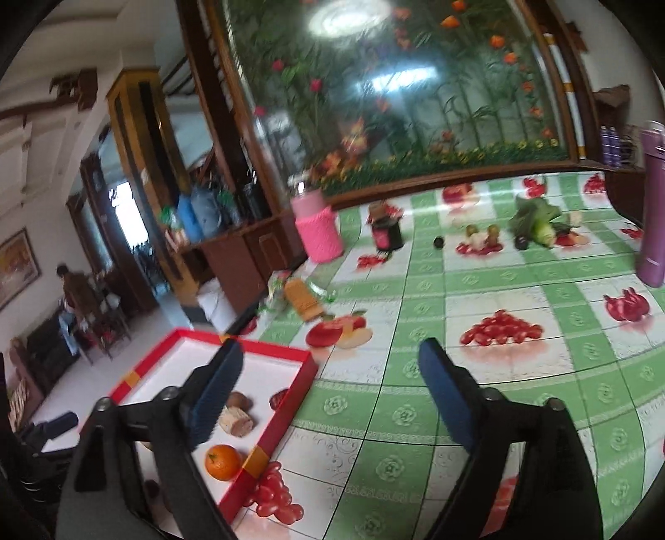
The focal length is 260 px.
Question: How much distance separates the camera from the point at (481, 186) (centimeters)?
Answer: That's 48 centimeters.

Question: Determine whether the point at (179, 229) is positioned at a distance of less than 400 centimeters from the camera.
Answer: yes

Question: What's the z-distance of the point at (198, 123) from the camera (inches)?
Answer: That's 144 inches.

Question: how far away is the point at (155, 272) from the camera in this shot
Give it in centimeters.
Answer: Its depth is about 364 centimeters.

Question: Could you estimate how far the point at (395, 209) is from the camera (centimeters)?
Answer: I'd estimate 59 centimeters.

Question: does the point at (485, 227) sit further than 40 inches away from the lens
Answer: no

